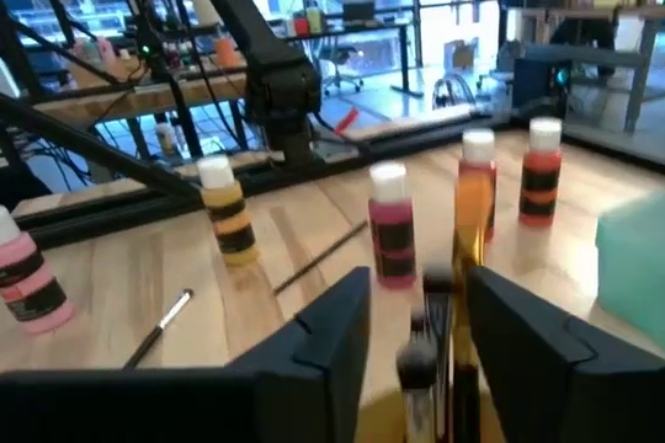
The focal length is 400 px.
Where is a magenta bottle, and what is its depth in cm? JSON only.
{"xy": [389, 202], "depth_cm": 29.2}
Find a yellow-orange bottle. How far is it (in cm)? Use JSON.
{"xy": [223, 196], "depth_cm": 34.3}
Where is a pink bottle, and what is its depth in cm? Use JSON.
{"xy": [28, 287], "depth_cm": 29.5}
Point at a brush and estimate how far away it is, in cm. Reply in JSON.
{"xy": [418, 364], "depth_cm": 10.7}
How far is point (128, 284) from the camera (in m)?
0.359
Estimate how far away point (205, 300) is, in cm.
33.2
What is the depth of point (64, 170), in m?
1.342
